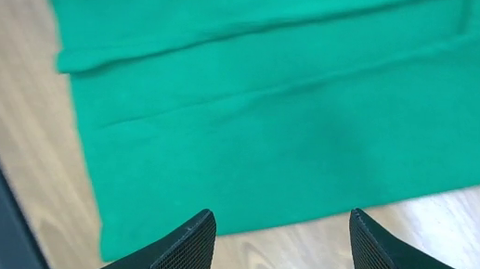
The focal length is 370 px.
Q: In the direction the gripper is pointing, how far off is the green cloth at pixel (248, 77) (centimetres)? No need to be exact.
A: 17 cm
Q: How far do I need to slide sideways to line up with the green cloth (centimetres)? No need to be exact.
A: 3 cm left
